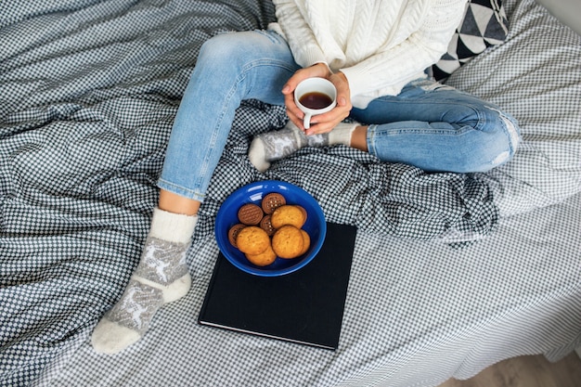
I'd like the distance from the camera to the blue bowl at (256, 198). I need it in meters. 1.188 meters
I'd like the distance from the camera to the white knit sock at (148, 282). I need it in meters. 1.095 meters
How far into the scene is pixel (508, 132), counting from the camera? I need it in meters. 1.221 meters
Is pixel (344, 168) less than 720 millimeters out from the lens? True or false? False
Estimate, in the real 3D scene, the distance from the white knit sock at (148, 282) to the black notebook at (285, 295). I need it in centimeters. 23.1 centimeters
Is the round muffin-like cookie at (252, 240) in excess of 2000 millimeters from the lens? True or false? False
